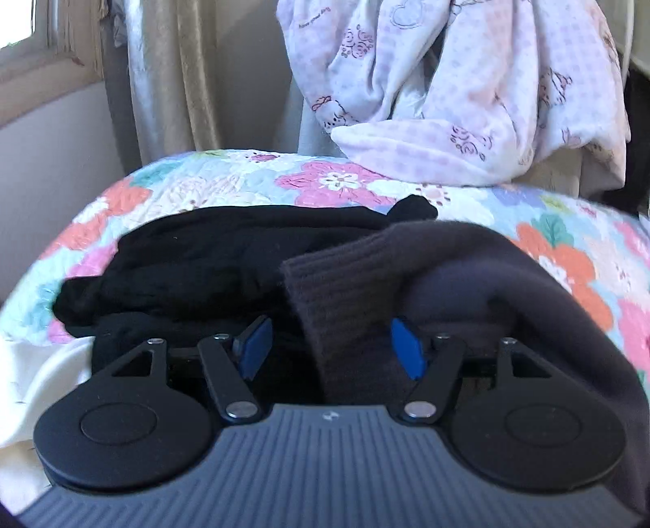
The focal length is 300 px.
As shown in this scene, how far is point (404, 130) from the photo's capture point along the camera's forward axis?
0.423m

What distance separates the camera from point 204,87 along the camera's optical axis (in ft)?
2.181

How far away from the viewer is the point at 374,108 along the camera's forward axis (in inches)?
20.83

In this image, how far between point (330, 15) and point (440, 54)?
0.775 feet

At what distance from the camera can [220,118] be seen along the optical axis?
0.817 meters

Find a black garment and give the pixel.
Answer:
(203,260)

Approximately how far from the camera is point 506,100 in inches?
15.74

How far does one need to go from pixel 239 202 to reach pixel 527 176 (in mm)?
548

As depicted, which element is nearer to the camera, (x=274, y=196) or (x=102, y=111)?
(x=274, y=196)

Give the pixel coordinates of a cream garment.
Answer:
(33, 386)

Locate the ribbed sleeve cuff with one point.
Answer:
(345, 293)

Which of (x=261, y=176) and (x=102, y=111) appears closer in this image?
(x=261, y=176)

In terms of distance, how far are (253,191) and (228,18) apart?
29.05 inches

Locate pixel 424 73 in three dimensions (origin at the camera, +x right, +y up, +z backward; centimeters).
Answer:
(16.7, 31.5, -44.7)

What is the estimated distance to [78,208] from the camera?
1.812ft

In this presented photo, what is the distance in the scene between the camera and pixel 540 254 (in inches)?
12.78

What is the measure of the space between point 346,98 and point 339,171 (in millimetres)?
216

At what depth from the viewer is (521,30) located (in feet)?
1.137

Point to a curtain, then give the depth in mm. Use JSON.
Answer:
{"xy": [171, 81], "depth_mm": 536}

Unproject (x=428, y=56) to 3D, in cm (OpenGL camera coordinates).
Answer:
(17.7, 34.9, -43.6)
